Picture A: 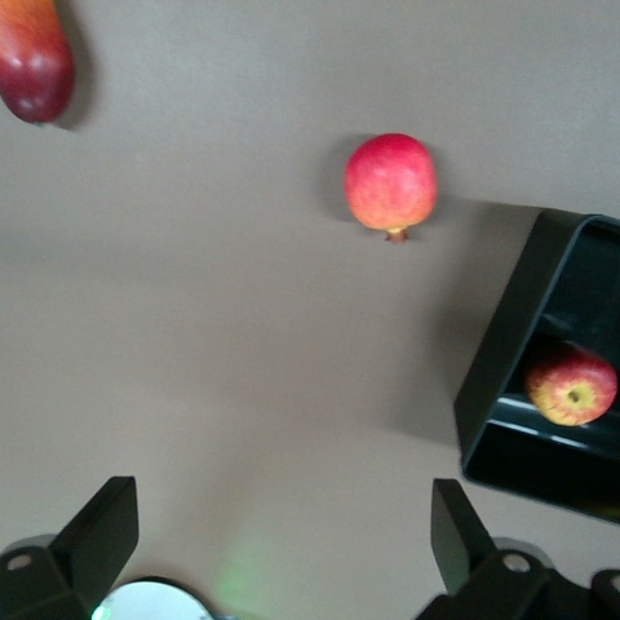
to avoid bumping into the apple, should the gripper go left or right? left
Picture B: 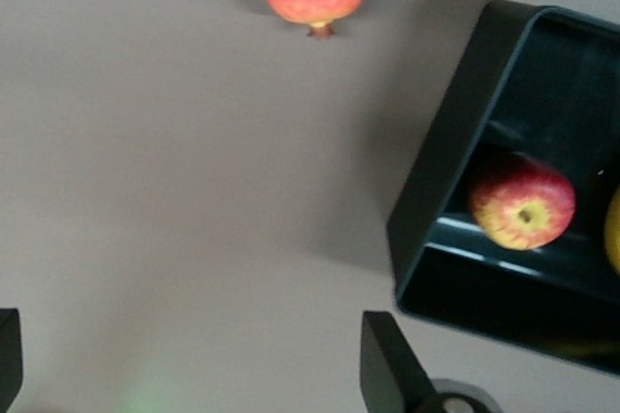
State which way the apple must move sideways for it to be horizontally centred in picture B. left
